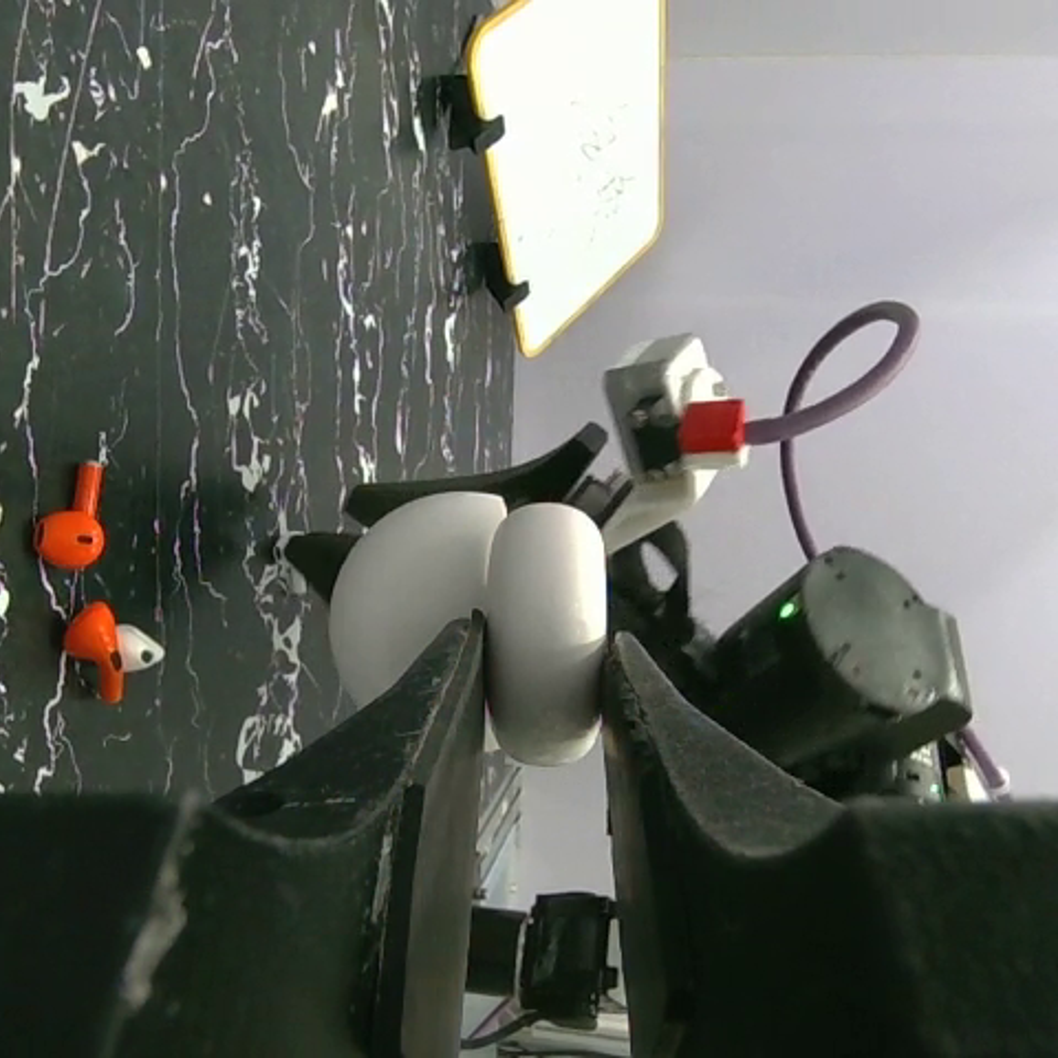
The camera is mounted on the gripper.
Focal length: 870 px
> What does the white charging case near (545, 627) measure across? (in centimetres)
Approximately 1.9 cm.
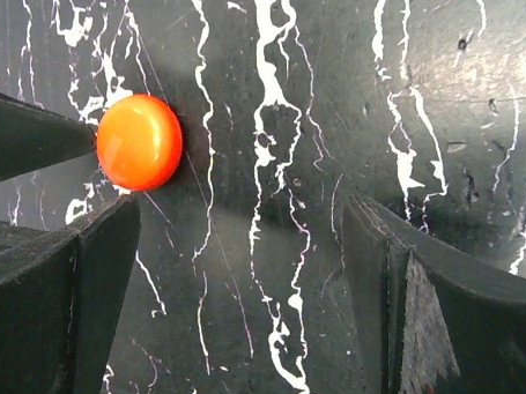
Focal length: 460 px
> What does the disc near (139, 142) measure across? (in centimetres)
Approximately 4.8 cm.
